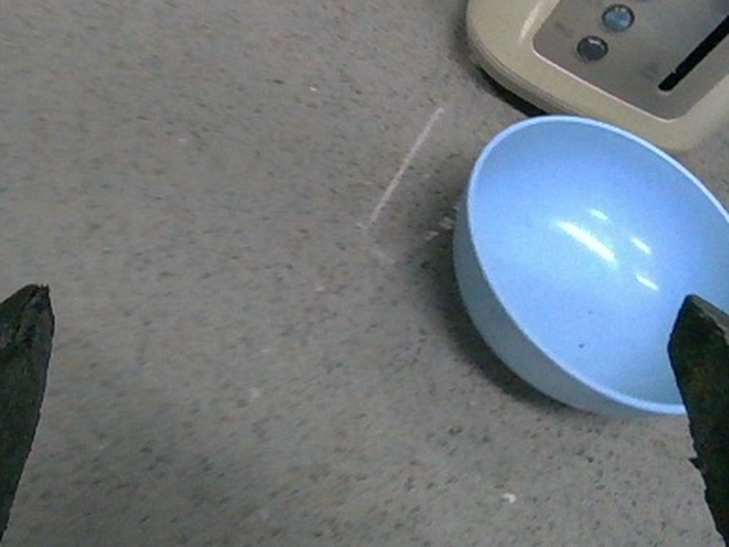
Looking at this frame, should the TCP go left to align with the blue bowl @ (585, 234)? no
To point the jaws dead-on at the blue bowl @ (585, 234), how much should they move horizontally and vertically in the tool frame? right 13.4 cm and down 13.6 cm
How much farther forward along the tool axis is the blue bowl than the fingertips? about 22.1 cm
